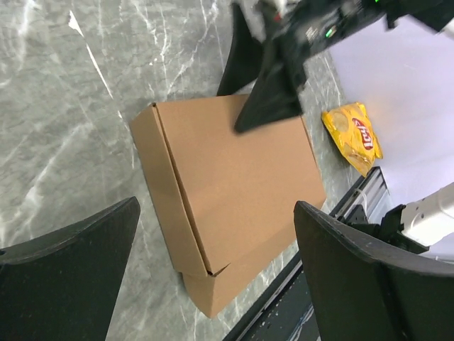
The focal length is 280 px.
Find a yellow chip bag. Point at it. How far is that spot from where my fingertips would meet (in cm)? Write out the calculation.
Where the fingertips would meet: pixel (215, 205), depth ≈ 14.9 cm
Yellow chip bag: pixel (349, 126), depth ≈ 61.6 cm
Ahead = object depth - fingertip depth = 61.6 - 14.9 = 46.7 cm
Right of the fingertips ≈ 28.1 cm
Down from the fingertips ≈ -12.0 cm
Distance = √(ahead² + right² + down²) = √(46.7² + 28.1² + (-12.0)²) = 55.8 cm
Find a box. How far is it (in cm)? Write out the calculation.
Position in the image: (225, 188)
Opposite edges: (208, 98), (262, 269)
Apparent size = √((262 - 208)² + (269 - 98)²) = 179 px
Actual size ≈ 21.8 cm
Distance from the camera = focal length · actual size / apparent size = 280 · 21.8 / 179 = 34.1 cm
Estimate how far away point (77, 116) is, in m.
0.285
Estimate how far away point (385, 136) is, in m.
0.744
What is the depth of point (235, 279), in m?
0.312
